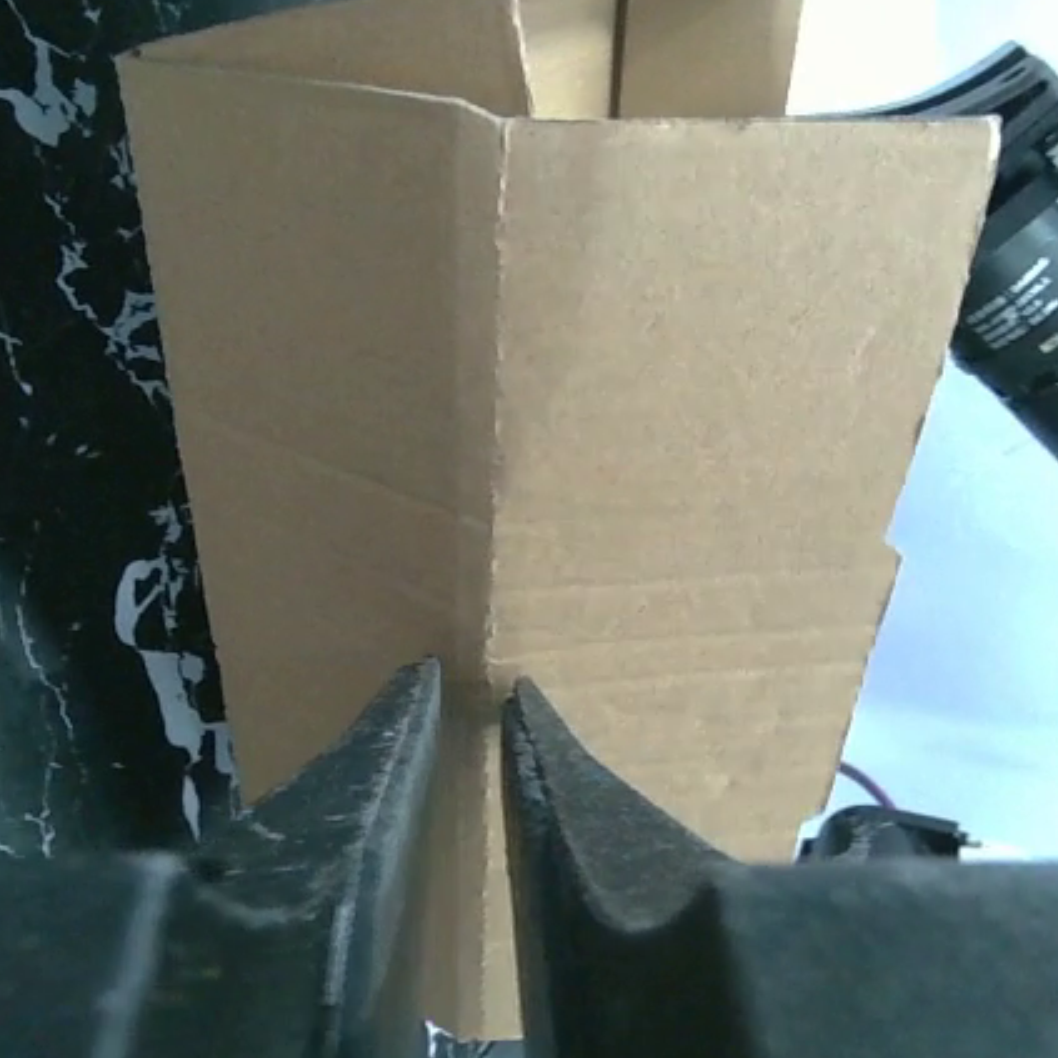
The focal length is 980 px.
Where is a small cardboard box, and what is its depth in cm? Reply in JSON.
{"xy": [554, 338], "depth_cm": 12.9}
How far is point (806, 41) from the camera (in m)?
0.513
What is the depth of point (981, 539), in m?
0.682
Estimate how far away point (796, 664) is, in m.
0.167
